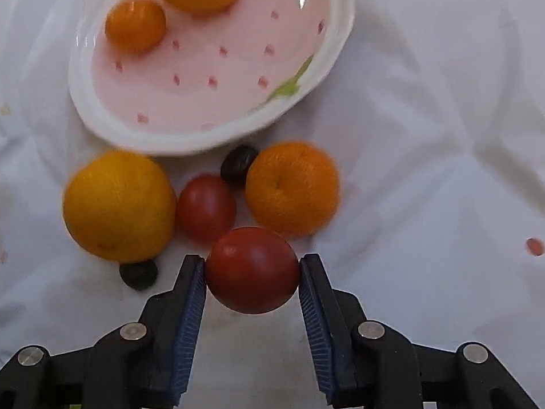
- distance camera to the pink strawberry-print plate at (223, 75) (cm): 21.7
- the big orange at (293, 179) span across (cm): 4.3
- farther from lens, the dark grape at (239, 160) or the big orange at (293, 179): dark grape
